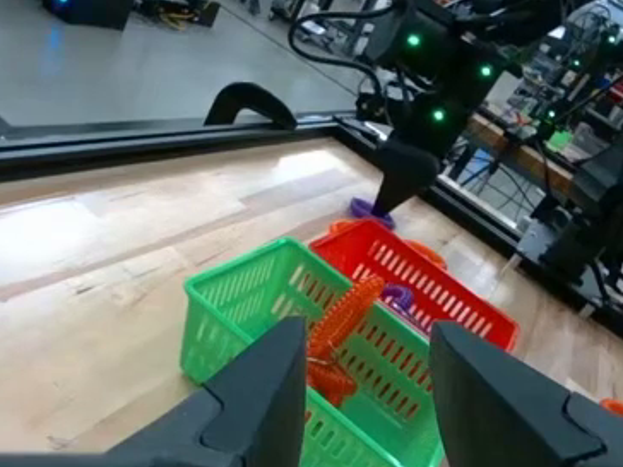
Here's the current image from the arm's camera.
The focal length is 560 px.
- Find: distance between gripper tips and the green basket @ (372, 445).
[a] 3.4 inches
[b] 6.1 inches
- b
- Would the hand remain short of the red basket @ (365, 252) following a 30 inches forward move along its axis?
[a] No
[b] Yes
- a
